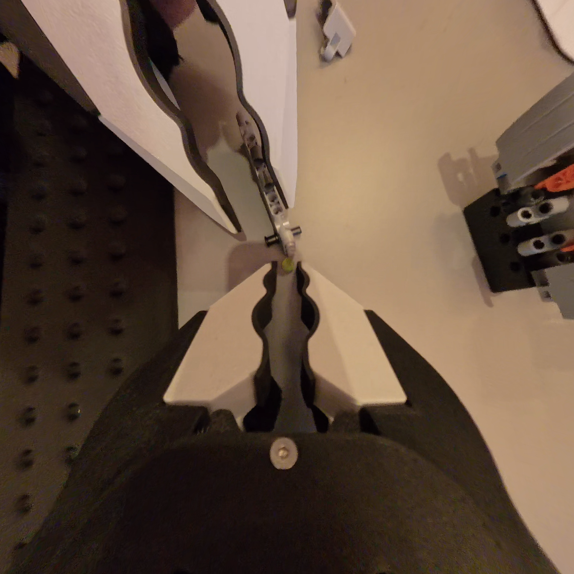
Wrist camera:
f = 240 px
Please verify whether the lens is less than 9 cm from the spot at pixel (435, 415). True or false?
true

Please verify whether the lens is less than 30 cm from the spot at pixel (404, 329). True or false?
true

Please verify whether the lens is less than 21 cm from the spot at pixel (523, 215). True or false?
true

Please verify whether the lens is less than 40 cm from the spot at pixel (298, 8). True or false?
true

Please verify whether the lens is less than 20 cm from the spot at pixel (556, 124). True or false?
true

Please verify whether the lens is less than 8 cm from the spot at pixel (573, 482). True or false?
false

